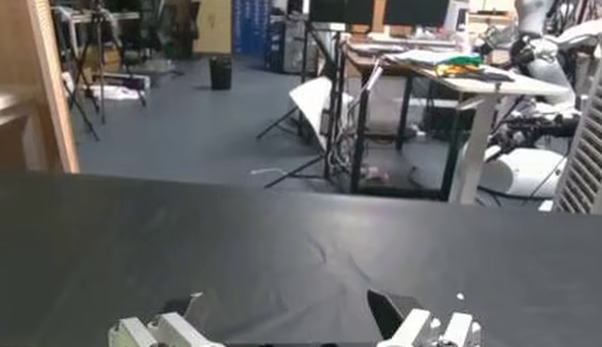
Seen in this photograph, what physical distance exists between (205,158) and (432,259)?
8.662ft

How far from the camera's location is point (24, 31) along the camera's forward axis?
1327mm

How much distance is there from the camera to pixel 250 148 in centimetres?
322.6

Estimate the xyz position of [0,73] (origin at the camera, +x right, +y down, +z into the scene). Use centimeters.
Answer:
(-97.3, -32.4, 135.4)

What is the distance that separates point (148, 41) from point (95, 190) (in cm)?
603.1

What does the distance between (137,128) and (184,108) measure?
76.2cm

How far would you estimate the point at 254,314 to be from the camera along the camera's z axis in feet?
1.161

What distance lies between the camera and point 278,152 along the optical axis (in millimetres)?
3161

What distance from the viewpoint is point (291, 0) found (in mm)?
2950

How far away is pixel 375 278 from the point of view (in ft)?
1.366

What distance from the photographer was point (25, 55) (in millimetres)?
1351

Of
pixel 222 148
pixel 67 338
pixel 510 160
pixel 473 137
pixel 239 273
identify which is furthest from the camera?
pixel 222 148

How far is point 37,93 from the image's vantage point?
114.1 centimetres

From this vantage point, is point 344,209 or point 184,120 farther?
point 184,120

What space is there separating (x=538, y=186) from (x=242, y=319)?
2.471 meters

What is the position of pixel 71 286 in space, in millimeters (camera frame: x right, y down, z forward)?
(-205, 100, 368)

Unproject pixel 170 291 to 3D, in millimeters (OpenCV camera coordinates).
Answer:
(-115, 104, 373)

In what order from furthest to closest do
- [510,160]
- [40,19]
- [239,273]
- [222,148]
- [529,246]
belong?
[222,148], [510,160], [40,19], [529,246], [239,273]

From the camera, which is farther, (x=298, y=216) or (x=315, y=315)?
(x=298, y=216)

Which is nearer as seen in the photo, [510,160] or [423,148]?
[510,160]

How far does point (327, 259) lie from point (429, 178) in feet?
8.253

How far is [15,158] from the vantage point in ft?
3.988

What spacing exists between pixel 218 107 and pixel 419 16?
1990mm
